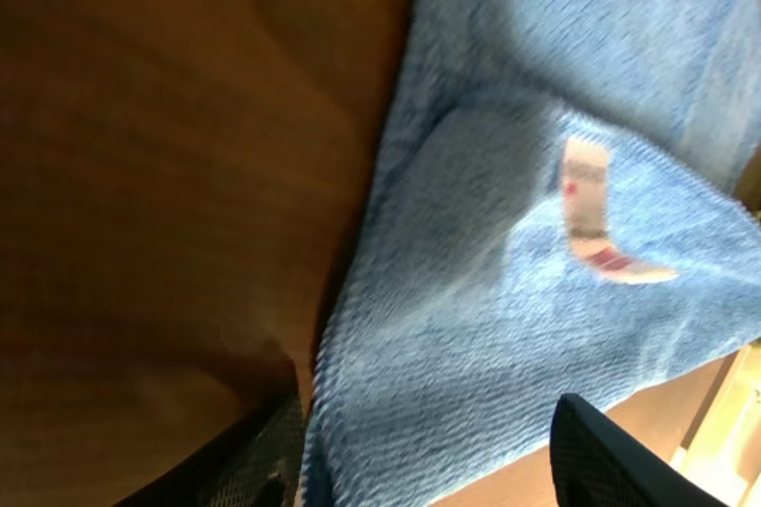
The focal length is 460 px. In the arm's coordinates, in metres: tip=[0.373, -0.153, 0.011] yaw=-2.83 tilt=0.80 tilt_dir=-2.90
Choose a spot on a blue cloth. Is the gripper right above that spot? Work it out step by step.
Blue cloth: at (478, 328)
Going straight down, the gripper lands at: (372, 378)
Offset right in the picture ≈ 0.035 m
Offset up in the picture ≈ -0.003 m
Picture right, in the arm's axes = (cos(yaw), sin(yaw)) = (cos(-2.83), sin(-2.83)) = (-0.952, -0.307)
Picture up, in the arm's axes = (-sin(yaw), cos(yaw)) = (0.307, -0.952)
Move = offset right × picture right + offset up × picture up = 0.035 × (-0.952, -0.307) + (-0.003) × (0.307, -0.952) = (-0.034, -0.008) m
Goal = tip + move = (0.373, -0.153) + (-0.034, -0.008) = (0.339, -0.161) m
Distance to move = √((-0.034)² + (-0.008)²) = 0.035 m
Lined up (within 0.02 m)? 0.035 ≥ 0.02, so no
